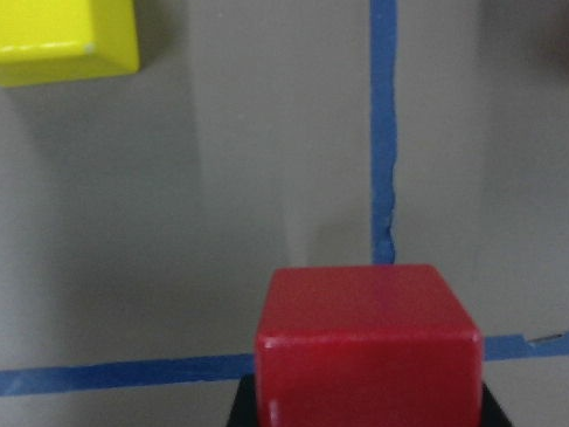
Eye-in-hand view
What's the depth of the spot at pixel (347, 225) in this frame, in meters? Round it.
About 0.19 meters.
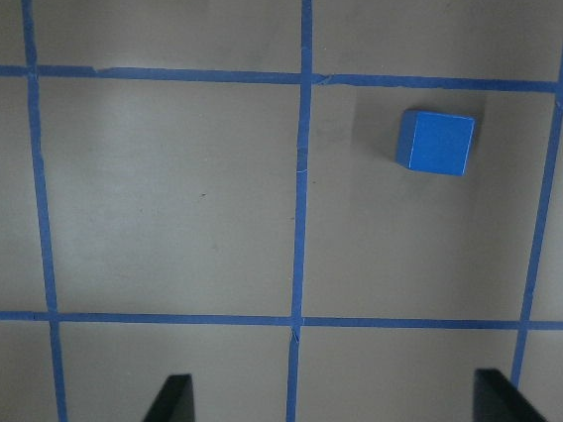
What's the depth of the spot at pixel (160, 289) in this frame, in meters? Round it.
About 0.47 meters.
